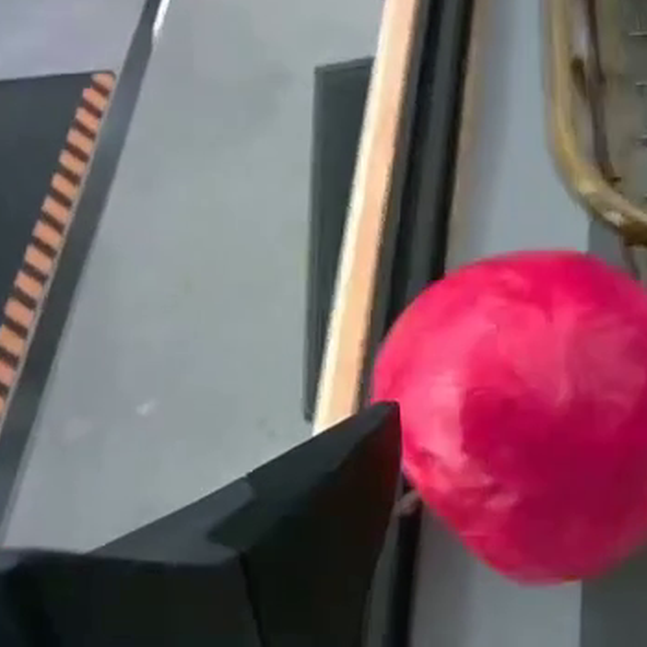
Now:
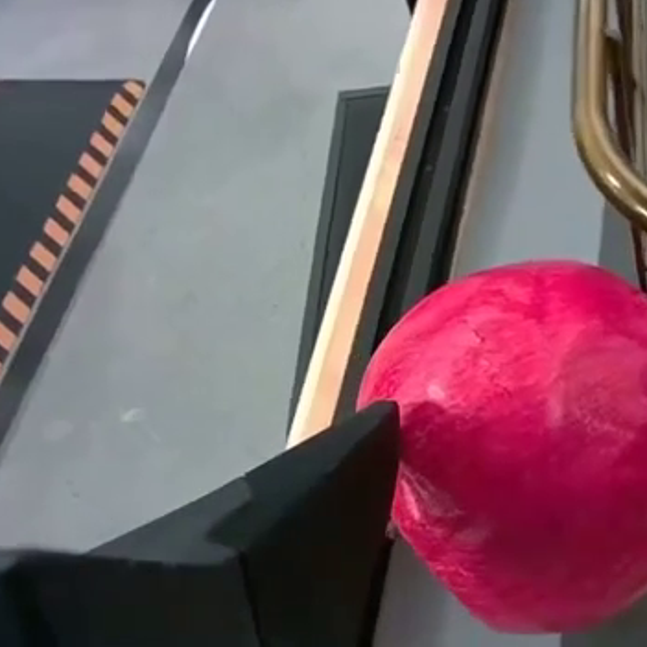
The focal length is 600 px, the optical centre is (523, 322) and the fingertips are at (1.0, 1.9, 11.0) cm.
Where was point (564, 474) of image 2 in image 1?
[571, 441]
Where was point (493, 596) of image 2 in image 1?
[518, 553]
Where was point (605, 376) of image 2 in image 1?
[604, 352]
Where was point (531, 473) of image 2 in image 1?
[545, 444]
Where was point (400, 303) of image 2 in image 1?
[405, 291]
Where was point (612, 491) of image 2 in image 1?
[618, 452]
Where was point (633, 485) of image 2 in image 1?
[635, 446]
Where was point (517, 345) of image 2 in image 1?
[518, 333]
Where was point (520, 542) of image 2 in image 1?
[540, 506]
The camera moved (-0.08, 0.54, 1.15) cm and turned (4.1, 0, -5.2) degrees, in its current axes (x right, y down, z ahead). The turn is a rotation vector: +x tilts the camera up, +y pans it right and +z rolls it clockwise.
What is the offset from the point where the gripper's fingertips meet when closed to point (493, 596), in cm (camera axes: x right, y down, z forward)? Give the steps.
In image 1: (518, 553)
Lens distortion: small
Corrected for the turn = (518, 553) rotated by (-4.1, 0, 5.2) degrees = (494, 602)
Parallax in y = 602 − 596 = 6 px, too small to triangulate
Estimated depth ≈ 10.9 cm
Right of the camera = (x − centre x) × depth ÷ focal length = (493 − 523) × 10.9 ÷ 600 = -0.5 cm
Down from the camera = (y − centre y) × depth ÷ focal length = (596 − 322) × 10.9 ÷ 600 = 5.0 cm
From the fingertips = (right, down, depth) − fingertips = (-0.5, 5.0, 10.9) − (1.0, 1.9, 11.0) = (-1.5, 3.1, -0.1) cm
Between the fingers? no
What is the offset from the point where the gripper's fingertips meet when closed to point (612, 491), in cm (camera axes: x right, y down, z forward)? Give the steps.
In image 1: (618, 452)
Lens distortion: small, but the shift is too small to rely on once the turn is undone
Estimated depth ≈ 10.3 cm
Right of the camera = (x − centre x) × depth ÷ focal length = (612 − 523) × 10.3 ÷ 600 = 1.5 cm
Down from the camera = (y − centre y) × depth ÷ focal length = (491 − 322) × 10.3 ÷ 600 = 2.9 cm
From the fingertips = (right, down, depth) − fingertips = (1.5, 2.9, 10.3) − (1.0, 1.9, 11.0) = (0.5, 1.0, -0.7) cm
Between the fingers? yes
